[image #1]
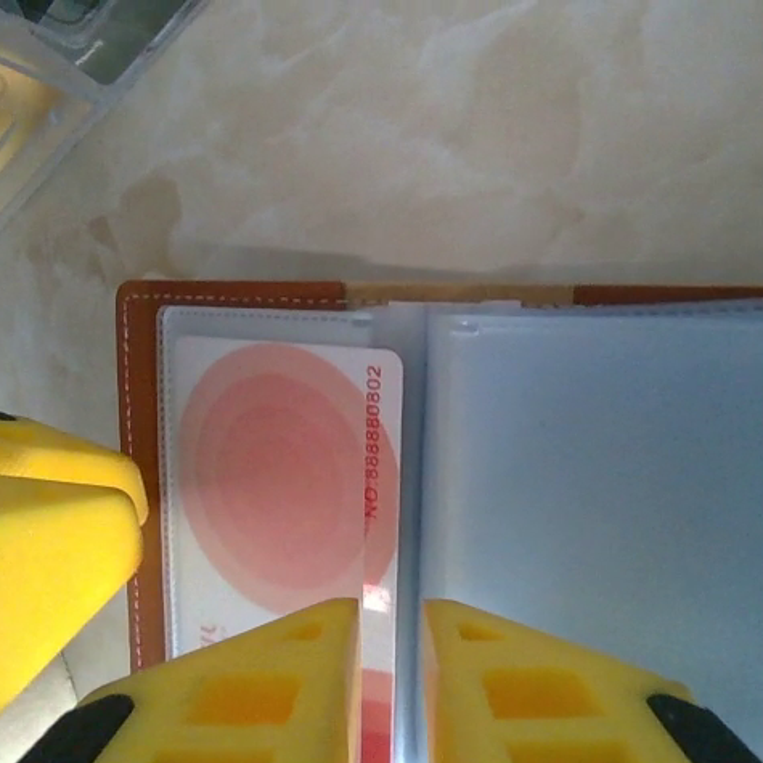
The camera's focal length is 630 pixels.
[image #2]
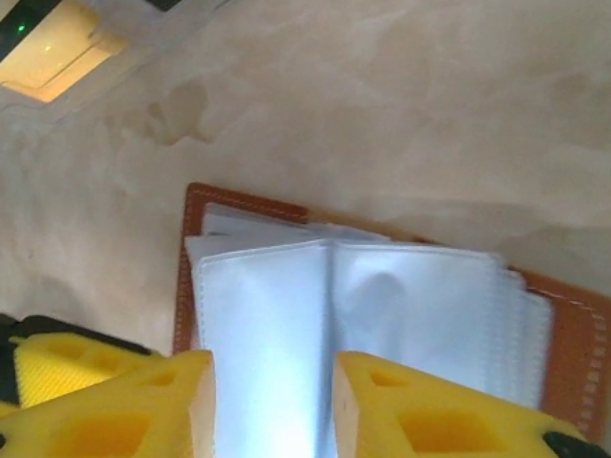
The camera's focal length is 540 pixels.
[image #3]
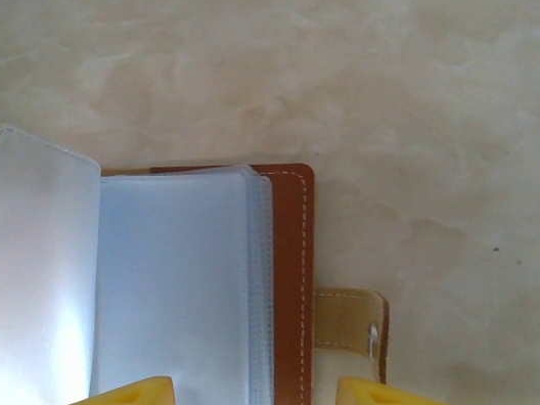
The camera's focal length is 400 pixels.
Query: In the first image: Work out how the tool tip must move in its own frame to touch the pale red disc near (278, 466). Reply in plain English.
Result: 22 mm to the left, 7 mm up and 35 mm forward, relative to the hand.
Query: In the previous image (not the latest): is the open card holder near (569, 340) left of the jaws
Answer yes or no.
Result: no
